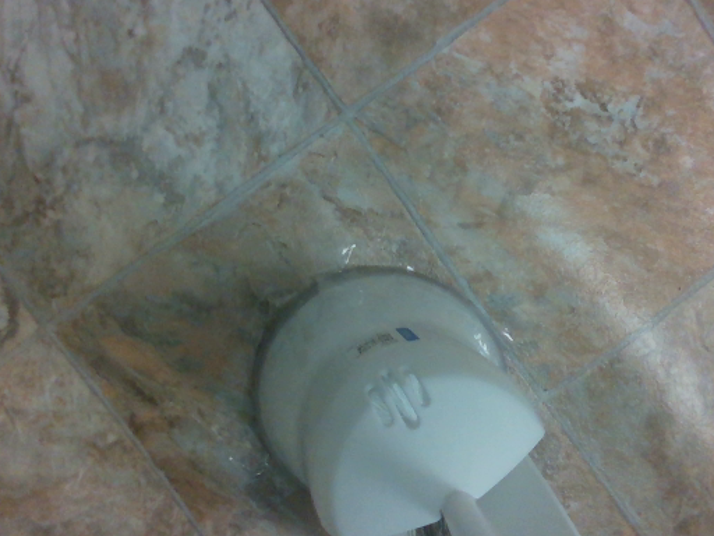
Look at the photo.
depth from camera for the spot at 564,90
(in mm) 467 millimetres, roughly.
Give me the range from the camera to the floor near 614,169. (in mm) 475 millimetres, roughly.
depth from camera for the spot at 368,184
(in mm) Maybe 462 millimetres.
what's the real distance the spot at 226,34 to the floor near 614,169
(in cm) 22.6 centimetres or so.
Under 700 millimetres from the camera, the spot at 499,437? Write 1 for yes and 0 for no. 1
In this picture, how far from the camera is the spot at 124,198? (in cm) 44.9 centimetres from the camera.
